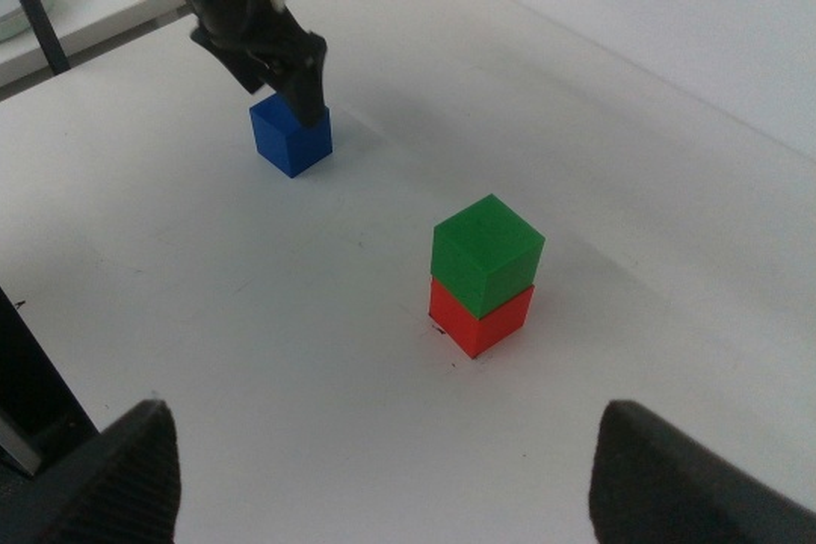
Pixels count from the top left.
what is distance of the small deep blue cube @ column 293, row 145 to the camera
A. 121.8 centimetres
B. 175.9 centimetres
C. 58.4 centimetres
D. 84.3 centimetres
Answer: C
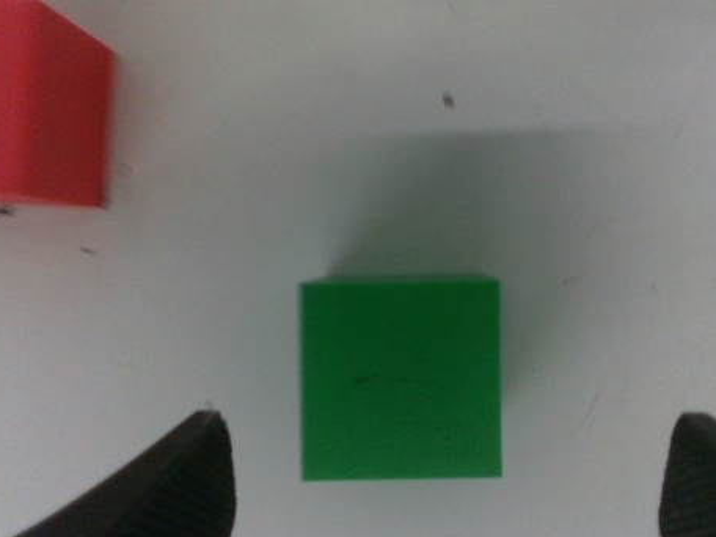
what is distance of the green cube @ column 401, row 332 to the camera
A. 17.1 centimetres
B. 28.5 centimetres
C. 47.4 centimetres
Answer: A
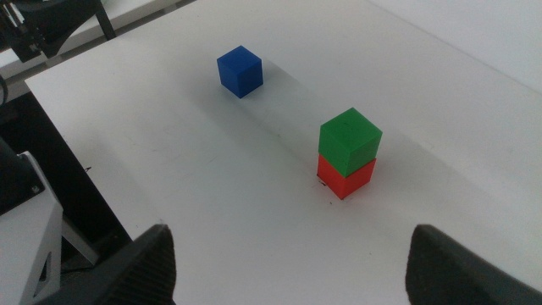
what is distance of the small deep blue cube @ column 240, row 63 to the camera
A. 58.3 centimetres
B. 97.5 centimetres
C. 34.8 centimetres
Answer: A
